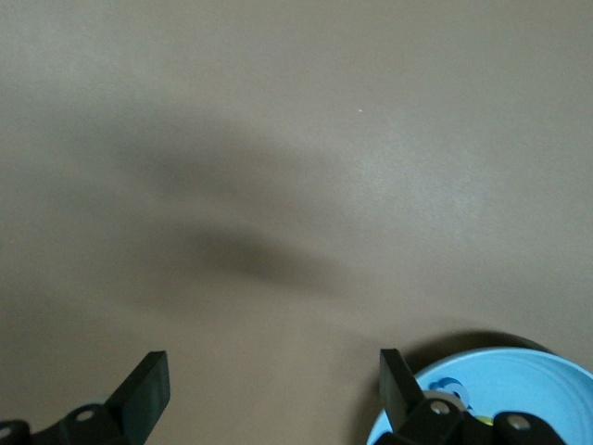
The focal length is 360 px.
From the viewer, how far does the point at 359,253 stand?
0.261 m

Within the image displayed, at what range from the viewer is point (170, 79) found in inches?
9.59

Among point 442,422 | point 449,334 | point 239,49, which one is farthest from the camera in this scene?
point 449,334

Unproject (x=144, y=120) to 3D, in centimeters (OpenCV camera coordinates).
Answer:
(-10.8, -7.2, 24.8)

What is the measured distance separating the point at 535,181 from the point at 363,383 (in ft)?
0.637

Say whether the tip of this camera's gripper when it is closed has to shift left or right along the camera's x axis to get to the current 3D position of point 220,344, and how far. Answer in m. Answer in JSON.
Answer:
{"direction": "left", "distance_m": 0.049}

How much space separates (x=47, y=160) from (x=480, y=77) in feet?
1.008

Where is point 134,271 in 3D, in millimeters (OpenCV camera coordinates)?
(-122, 35, 266)

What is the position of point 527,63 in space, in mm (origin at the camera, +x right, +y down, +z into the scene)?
(153, -107, 237)

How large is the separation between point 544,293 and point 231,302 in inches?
9.14

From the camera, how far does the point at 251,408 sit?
0.925 feet

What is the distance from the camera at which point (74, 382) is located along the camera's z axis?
0.282m

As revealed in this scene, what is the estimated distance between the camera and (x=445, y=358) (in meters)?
0.251

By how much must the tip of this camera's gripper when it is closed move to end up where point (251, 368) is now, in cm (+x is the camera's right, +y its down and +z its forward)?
(-2.6, 5.2, 11.3)

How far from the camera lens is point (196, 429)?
28.6 cm

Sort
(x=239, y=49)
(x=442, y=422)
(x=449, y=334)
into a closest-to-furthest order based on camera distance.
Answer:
(x=442, y=422), (x=239, y=49), (x=449, y=334)

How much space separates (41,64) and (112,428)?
255 mm

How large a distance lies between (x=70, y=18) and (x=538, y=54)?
0.314 meters

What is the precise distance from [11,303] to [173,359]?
0.131 metres

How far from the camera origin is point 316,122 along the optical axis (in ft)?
0.808

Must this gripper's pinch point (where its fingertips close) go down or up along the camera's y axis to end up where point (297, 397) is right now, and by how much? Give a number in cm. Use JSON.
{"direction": "down", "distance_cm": 7.6}

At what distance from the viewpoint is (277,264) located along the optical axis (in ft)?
0.863

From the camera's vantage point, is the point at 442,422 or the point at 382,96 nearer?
the point at 442,422

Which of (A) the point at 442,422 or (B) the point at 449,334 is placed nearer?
(A) the point at 442,422

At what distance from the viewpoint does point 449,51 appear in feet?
0.779

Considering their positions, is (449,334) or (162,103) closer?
(162,103)

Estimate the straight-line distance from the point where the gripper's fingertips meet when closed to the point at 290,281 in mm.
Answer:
103
